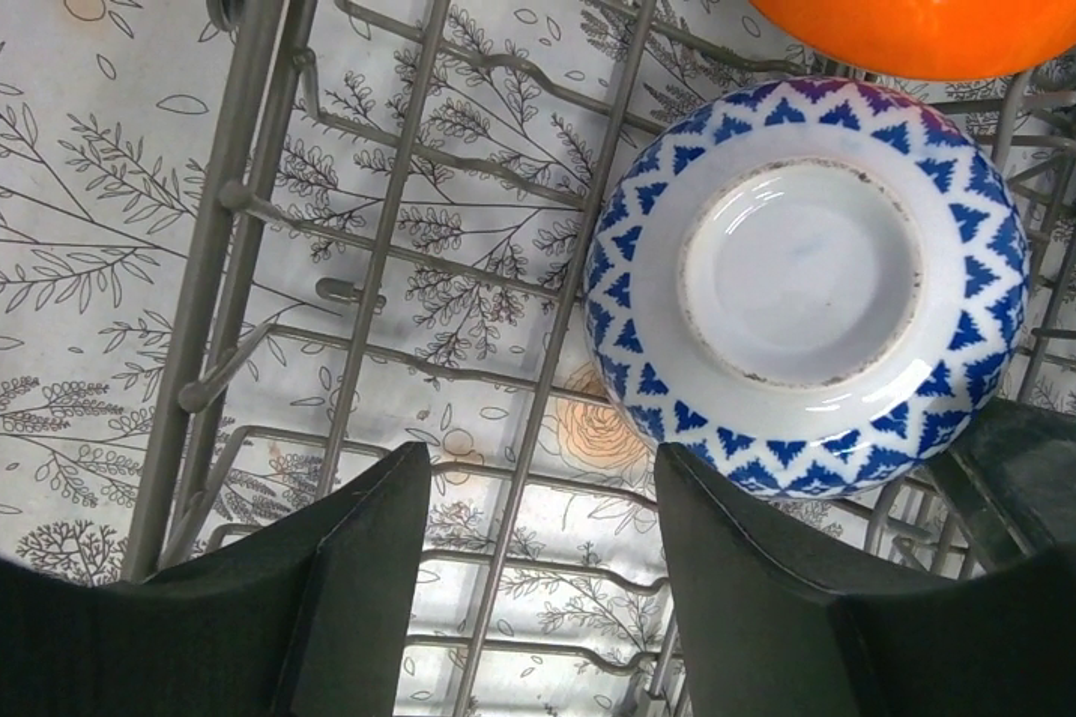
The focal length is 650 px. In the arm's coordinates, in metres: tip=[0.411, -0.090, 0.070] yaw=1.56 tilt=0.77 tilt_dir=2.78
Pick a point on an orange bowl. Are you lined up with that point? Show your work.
Orange bowl: pixel (911, 38)
Where the gripper would land if lowered straight down: (490, 399)
Offset right in the picture ≈ 0.089 m
Offset up in the picture ≈ 0.096 m
Picture right, in the arm's axes = (cos(yaw), sin(yaw)) = (cos(1.56), sin(1.56)) = (0.011, 1.000)
Picture up, in the arm's axes = (-sin(yaw), cos(yaw)) = (-1.000, 0.011)
Move = offset right × picture right + offset up × picture up = 0.089 × (0.011, 1.000) + 0.096 × (-1.000, 0.011) = (-0.095, 0.090) m
Goal = tip + move = (0.411, -0.090) + (-0.095, 0.090) = (0.316, 0.000) m
Distance to move = √((-0.095)² + 0.090²) = 0.131 m
Lined up (within 0.02 m)? 0.131 ≥ 0.02, so no
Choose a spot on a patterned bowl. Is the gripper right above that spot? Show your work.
Patterned bowl: pixel (806, 274)
Where the gripper would land if lowered straight down: (490, 399)
Offset right in the picture ≈ 0.048 m
Offset up in the picture ≈ 0.041 m
Picture right, in the arm's axes = (cos(yaw), sin(yaw)) = (cos(1.56), sin(1.56)) = (0.011, 1.000)
Picture up, in the arm's axes = (-sin(yaw), cos(yaw)) = (-1.000, 0.011)
Move = offset right × picture right + offset up × picture up = 0.048 × (0.011, 1.000) + 0.041 × (-1.000, 0.011) = (-0.040, 0.048) m
Goal = tip + move = (0.411, -0.090) + (-0.040, 0.048) = (0.371, -0.042) m
Distance to move = √((-0.040)² + 0.048²) = 0.062 m
Lined up (within 0.02 m)? 0.062 ≥ 0.02, so no
